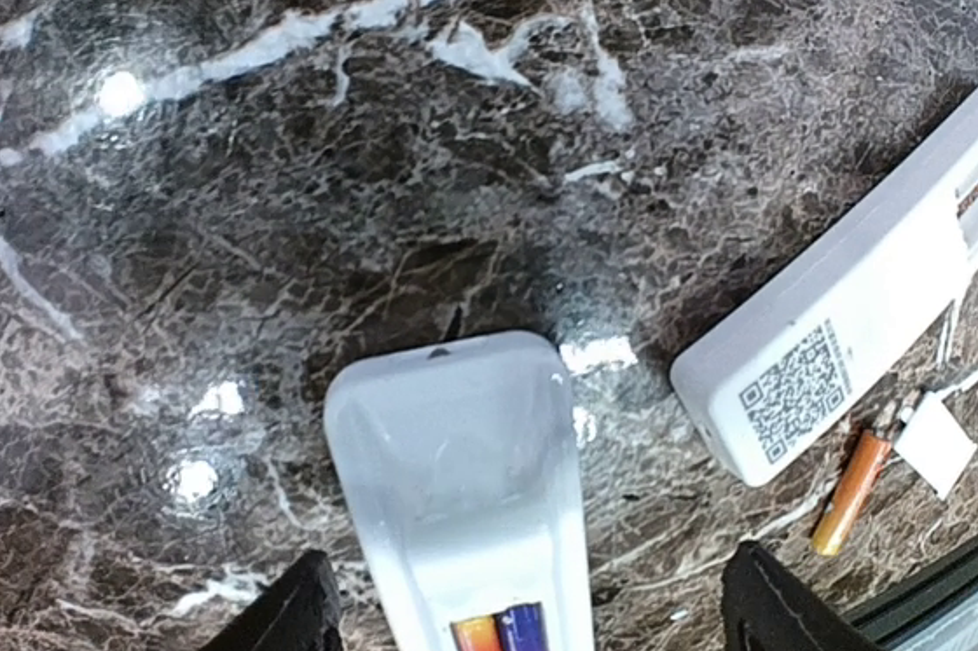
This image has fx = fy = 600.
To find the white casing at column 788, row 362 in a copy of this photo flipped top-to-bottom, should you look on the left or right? right
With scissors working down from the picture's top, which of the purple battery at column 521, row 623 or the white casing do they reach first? the white casing
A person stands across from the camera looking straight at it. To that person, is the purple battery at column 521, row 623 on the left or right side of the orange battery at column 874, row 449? right
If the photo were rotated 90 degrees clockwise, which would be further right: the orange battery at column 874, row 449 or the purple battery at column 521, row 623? the orange battery
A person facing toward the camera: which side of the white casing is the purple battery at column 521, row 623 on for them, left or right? right
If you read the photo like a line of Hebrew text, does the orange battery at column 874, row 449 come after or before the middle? before
